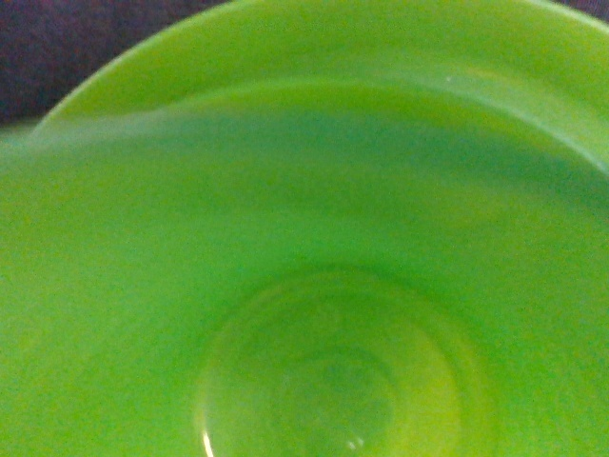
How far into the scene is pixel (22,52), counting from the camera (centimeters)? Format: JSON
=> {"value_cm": 13.2}
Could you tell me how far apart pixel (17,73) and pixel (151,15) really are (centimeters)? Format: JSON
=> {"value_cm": 3.3}
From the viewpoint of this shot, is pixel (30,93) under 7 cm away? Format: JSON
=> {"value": false}
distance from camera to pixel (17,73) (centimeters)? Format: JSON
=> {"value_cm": 13.2}
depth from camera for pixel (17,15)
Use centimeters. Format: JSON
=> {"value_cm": 13.2}
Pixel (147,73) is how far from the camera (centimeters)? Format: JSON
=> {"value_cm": 11.1}
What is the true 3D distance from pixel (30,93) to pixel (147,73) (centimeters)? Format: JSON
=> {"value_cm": 3.8}
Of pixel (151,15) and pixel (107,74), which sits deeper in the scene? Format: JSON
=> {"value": "pixel (151,15)"}
